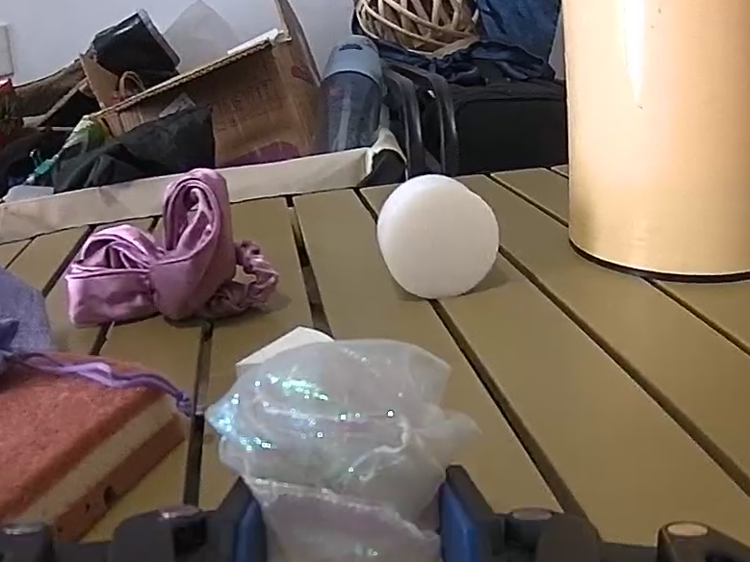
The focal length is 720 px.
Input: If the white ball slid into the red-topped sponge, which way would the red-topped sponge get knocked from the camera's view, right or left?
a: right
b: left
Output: b
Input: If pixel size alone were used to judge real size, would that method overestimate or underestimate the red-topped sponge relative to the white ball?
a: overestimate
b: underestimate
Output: a
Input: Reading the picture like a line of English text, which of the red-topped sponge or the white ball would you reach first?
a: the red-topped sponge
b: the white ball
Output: a
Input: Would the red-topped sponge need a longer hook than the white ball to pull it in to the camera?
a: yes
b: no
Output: b
